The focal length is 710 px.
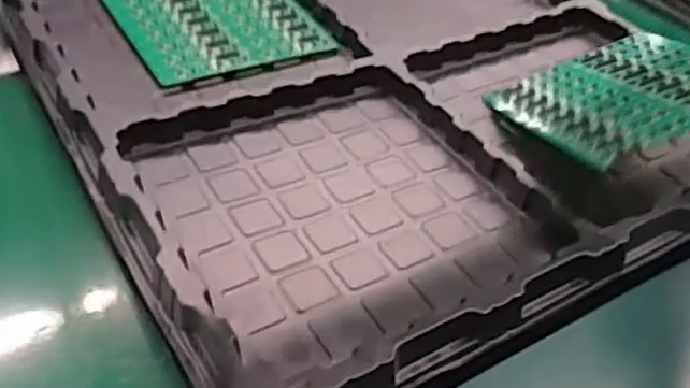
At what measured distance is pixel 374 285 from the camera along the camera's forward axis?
18.52 inches

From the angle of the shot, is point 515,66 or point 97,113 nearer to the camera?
point 97,113

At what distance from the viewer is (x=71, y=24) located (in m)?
0.673

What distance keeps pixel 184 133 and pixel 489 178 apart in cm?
24.3

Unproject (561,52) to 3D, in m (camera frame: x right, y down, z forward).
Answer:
(0.217, -0.142, 0.698)

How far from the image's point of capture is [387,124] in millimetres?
612

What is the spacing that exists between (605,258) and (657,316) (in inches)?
5.49

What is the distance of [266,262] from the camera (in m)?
0.480

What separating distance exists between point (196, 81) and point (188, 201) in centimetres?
15.2

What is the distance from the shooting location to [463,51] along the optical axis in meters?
0.680

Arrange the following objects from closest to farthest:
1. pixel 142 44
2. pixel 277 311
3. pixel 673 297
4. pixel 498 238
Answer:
1. pixel 277 311
2. pixel 498 238
3. pixel 673 297
4. pixel 142 44

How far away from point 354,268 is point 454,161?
0.478 ft

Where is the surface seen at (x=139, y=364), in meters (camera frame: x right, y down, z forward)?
(-0.129, 0.108, 0.456)

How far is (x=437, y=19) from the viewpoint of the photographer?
720 mm

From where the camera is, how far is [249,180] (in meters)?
0.544

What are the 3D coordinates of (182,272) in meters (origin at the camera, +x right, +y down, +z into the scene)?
(-0.099, 0.048, 0.442)

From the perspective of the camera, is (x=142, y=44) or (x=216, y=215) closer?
(x=216, y=215)

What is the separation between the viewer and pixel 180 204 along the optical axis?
0.517m

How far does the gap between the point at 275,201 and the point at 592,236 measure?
228 millimetres

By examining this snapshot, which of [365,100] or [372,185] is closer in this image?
[372,185]

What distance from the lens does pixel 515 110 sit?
0.600 meters

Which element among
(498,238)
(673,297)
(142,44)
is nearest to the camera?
(498,238)

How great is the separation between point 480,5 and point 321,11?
0.573ft
